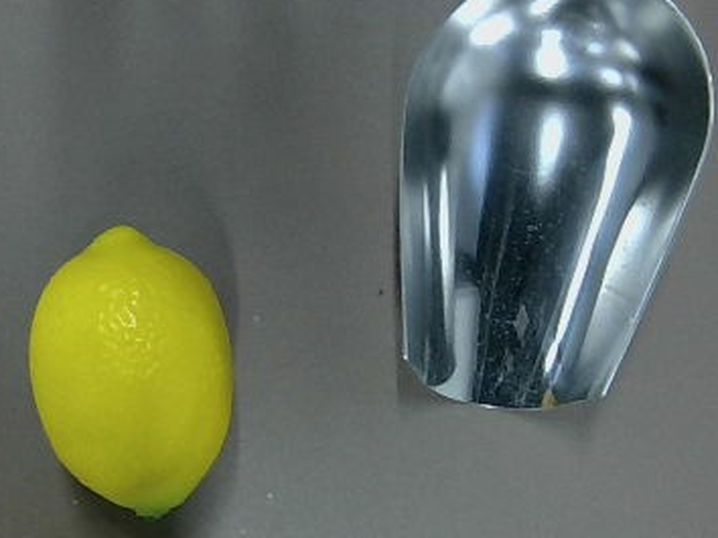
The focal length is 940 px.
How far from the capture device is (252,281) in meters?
0.34

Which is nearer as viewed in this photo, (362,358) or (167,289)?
(167,289)

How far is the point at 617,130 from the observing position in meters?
0.32

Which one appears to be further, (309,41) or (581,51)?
(309,41)

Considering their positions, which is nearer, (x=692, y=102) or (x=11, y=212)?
(x=692, y=102)

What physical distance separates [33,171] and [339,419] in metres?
0.14

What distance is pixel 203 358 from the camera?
28.5 centimetres

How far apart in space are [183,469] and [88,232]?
0.10 metres

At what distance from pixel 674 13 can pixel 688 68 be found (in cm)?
1.8

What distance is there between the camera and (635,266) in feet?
1.06

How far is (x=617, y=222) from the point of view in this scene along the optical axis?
322mm

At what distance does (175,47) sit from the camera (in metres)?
0.34

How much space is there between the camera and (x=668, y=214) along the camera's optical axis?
0.32m

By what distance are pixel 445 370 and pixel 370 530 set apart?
6.5 cm

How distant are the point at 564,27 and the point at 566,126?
32mm

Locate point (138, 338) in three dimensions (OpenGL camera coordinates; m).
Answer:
(-0.065, -0.021, -0.274)

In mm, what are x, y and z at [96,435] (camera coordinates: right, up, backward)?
(-78, -50, -273)

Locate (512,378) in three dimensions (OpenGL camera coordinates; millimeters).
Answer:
(53, -38, -330)

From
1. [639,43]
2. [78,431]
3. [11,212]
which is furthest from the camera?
[11,212]

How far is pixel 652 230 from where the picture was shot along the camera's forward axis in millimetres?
321

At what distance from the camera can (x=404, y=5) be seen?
13.70 inches

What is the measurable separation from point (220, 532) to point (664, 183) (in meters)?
0.19

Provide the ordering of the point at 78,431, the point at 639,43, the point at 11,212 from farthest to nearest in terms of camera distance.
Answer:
the point at 11,212 → the point at 639,43 → the point at 78,431
